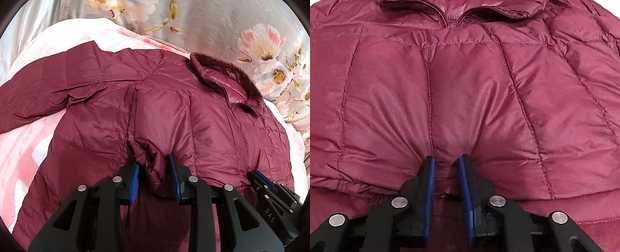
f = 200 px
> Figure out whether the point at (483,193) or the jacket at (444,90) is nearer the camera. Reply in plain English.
It's the point at (483,193).
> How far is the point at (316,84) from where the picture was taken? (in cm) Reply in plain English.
Roughly 14.8 centimetres.
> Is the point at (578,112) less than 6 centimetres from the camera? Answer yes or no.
No
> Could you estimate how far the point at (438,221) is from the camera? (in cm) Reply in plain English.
9.7 centimetres.
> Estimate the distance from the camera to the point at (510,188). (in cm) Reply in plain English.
Roughly 10.5 centimetres from the viewpoint.
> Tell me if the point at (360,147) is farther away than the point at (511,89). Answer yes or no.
No
